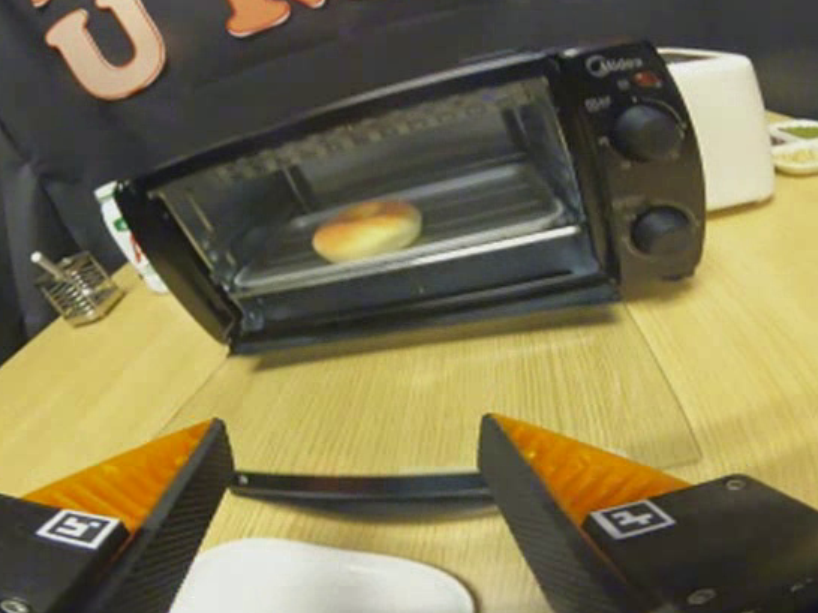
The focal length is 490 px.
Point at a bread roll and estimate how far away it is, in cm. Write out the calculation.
Position in the image: (375, 228)
Edges: (314, 242), (420, 216)
Size in pixels = √((420 − 314)² + (242 − 216)²) = 109 px
Real size ≈ 8.0 cm
Depth = focal length × real size ÷ size in pixels = 490 × 8.0 ÷ 109 = 36.0 cm
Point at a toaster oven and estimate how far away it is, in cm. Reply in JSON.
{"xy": [528, 225], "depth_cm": 28.7}
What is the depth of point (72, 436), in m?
0.381
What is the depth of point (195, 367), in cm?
44.1
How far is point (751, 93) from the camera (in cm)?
26.2
